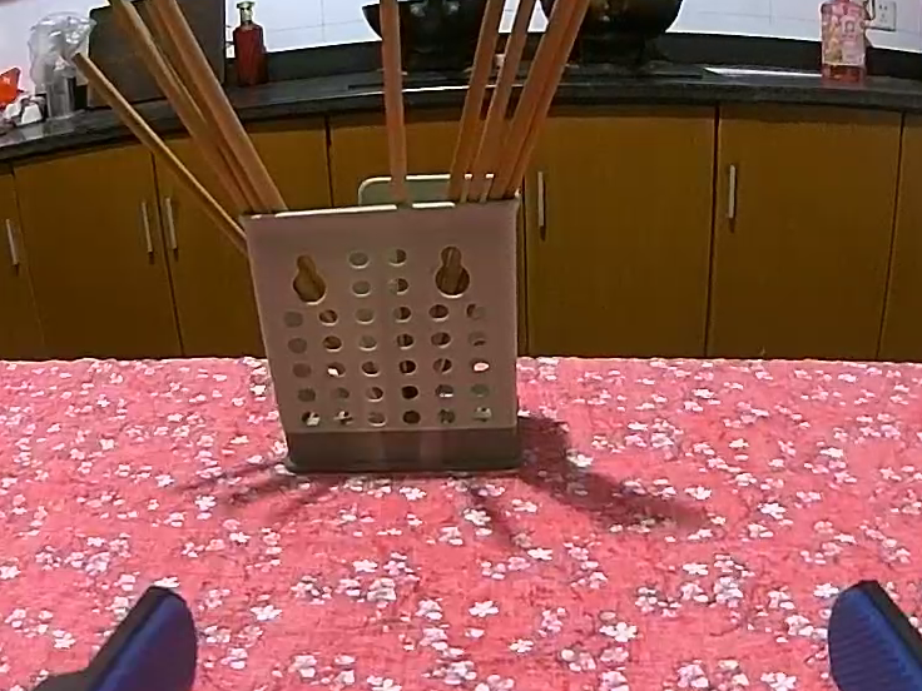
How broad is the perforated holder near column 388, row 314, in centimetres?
Something like 12.9 cm.
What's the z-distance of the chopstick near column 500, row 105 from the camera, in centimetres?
It's roughly 31.5 cm from the lens.
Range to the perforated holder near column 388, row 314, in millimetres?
Maybe 373 mm.
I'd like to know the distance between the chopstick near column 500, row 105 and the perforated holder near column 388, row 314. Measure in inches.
That's roughly 4.6 in.
